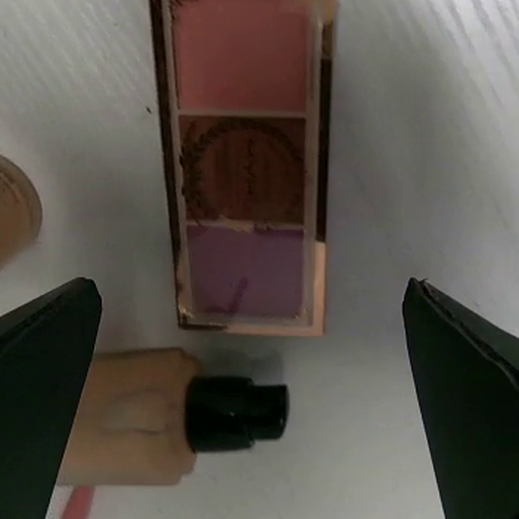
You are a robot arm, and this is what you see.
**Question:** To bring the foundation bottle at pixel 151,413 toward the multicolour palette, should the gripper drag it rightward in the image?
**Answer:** yes

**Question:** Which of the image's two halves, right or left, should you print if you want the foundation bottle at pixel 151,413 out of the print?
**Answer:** right

